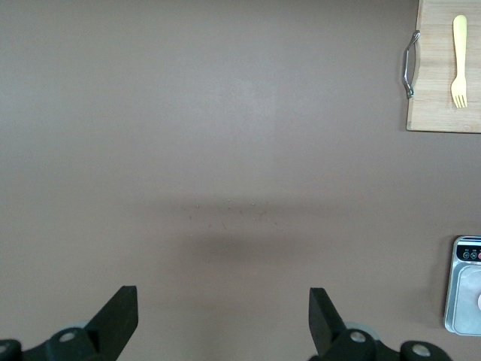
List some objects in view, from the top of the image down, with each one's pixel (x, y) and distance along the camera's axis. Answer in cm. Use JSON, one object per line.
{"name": "yellow fork", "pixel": [458, 92], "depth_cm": 52.7}
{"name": "wooden tray", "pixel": [431, 107], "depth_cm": 53.6}
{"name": "silver kitchen scale", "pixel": [463, 304], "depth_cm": 56.3}

